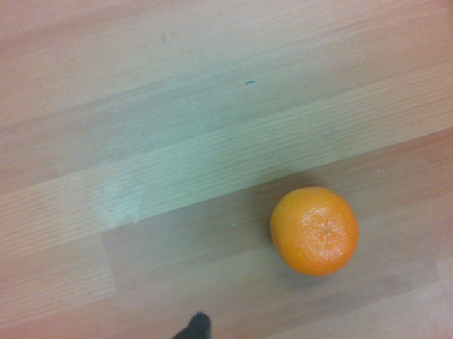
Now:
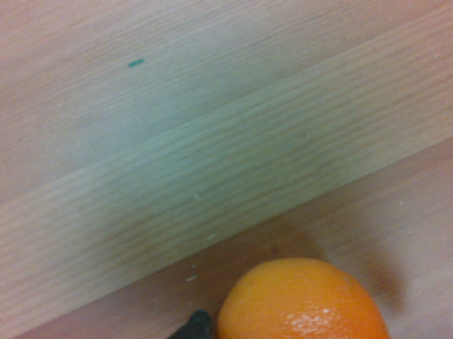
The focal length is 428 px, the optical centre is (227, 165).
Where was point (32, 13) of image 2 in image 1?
[204, 52]
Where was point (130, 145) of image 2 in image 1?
[241, 122]
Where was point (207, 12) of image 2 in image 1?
[289, 61]
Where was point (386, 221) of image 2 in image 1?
[369, 180]
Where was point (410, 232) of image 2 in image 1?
[381, 187]
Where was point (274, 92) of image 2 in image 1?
[318, 105]
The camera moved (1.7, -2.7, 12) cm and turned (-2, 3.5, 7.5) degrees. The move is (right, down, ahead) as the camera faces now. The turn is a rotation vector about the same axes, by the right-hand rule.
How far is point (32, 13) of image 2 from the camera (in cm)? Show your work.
Same point in image 1: (204, 52)
Lens distortion: small
With the camera's turn undone = (204, 52) rotated by (2, -3.5, -7.5) degrees = (162, 41)
Disparity in x = 162 − 32 = 130 px
Pixels from centre = 162 − 227 = -65 px
Depth = (focal length × move right − pixels from centre × move ahead) ÷ disparity = (428 × 1.7 − (-65) × 12) ÷ 130 = (727.6 − (-780)) ÷ 130 = 1507.6 ÷ 130 = 11.6 cm
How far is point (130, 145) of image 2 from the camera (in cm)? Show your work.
Same point in image 1: (241, 122)
Lens distortion: small
With the camera's turn undone = (241, 122) rotated by (2, -3.5, -7.5) degrees = (208, 107)
Disparity in x = 208 − 130 = 78 px
Pixels from centre = 208 − 227 = -19 px
Depth = (focal length × move right − pixels from centre × move ahead) ÷ disparity = (428 × 1.7 − (-19) × 12) ÷ 78 = (727.6 − (-228)) ÷ 78 = 955.6 ÷ 78 = 12.3 cm
